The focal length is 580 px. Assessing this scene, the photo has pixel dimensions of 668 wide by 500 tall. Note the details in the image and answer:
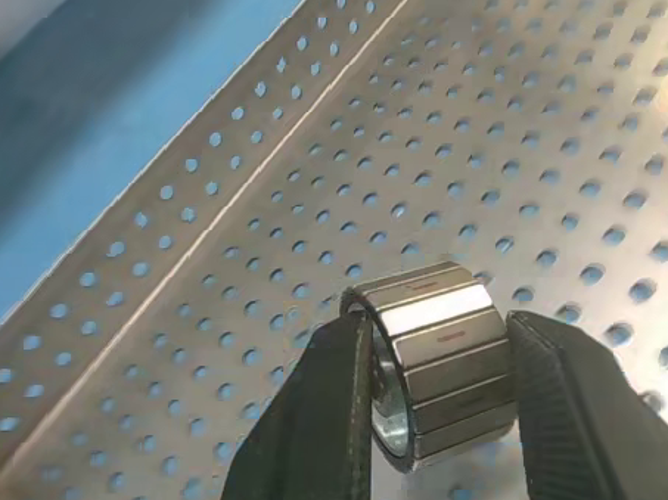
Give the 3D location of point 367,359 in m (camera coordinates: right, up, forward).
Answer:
(0.005, -0.016, 0.083)

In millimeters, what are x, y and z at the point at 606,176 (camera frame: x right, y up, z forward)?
(87, 23, 179)

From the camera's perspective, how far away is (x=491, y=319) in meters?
0.095

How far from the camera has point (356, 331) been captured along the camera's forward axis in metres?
0.087

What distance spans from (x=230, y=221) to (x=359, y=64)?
9.6 cm

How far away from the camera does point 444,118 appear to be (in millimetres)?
228

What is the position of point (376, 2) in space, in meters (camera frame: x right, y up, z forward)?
(0.020, 0.116, 0.277)

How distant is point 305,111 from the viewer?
265mm

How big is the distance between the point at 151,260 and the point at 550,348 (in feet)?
0.622

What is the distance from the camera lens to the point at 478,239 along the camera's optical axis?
7.37 inches

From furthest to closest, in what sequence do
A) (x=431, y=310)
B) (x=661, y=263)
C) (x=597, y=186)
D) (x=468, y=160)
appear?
(x=468, y=160) → (x=597, y=186) → (x=661, y=263) → (x=431, y=310)

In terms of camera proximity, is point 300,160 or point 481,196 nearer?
point 481,196

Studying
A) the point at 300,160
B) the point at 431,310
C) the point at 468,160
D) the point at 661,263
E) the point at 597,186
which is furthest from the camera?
the point at 300,160

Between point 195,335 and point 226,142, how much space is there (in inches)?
3.20

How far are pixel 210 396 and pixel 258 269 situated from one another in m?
0.051

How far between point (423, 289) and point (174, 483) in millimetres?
129

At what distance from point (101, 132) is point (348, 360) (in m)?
0.307

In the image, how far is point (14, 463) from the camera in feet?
0.718

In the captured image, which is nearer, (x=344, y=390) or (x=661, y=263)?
(x=344, y=390)

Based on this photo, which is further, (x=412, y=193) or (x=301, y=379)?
(x=412, y=193)

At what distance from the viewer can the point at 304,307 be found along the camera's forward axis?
0.670 ft

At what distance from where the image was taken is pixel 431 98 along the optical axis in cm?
23.8

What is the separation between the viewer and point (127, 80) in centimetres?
36.8
